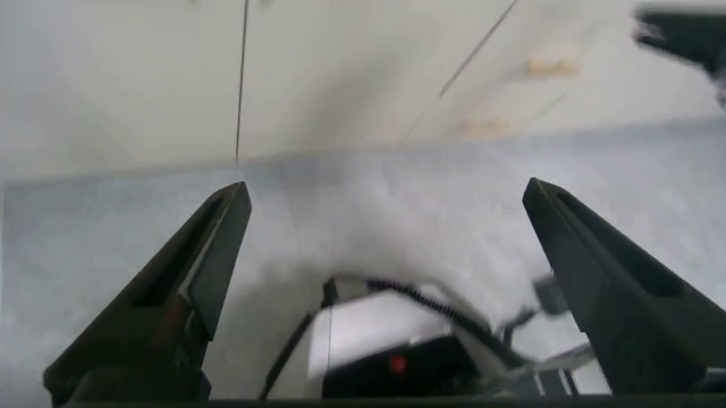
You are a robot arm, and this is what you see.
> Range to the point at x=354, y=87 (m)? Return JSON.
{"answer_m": 0.664}
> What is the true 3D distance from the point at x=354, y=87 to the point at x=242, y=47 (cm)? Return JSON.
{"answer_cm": 22.2}
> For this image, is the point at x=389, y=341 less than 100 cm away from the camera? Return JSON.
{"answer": true}
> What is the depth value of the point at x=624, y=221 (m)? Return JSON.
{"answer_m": 1.298}
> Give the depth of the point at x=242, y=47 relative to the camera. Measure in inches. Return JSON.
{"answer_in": 19.7}
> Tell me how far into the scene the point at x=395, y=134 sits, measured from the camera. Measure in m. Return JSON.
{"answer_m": 0.891}
